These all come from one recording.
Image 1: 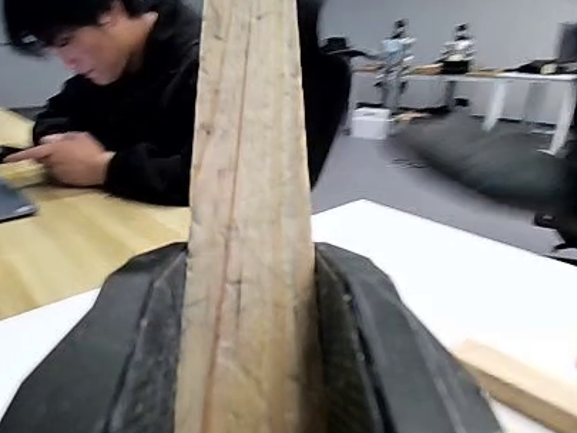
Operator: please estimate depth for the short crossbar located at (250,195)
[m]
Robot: 0.098
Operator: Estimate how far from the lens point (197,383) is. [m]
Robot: 0.081
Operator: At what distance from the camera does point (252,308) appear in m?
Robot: 0.087
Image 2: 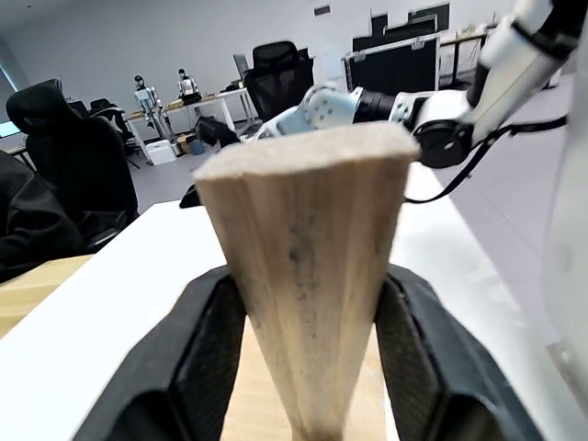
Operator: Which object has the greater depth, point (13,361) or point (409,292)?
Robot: point (13,361)
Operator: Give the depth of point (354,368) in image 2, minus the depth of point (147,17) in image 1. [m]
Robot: -0.742
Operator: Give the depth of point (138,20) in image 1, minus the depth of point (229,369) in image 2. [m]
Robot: 0.752
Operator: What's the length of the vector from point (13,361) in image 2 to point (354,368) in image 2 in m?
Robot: 0.476
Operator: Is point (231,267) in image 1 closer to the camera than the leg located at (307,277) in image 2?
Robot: no
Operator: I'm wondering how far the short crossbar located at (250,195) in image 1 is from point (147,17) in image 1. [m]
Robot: 0.887
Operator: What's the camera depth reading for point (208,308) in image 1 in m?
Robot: 0.086
